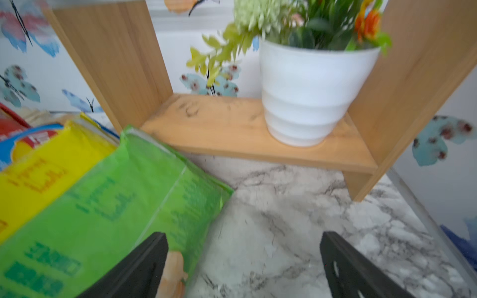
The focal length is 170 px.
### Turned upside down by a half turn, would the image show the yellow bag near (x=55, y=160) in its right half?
yes

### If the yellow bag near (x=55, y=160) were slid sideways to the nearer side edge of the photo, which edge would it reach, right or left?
left

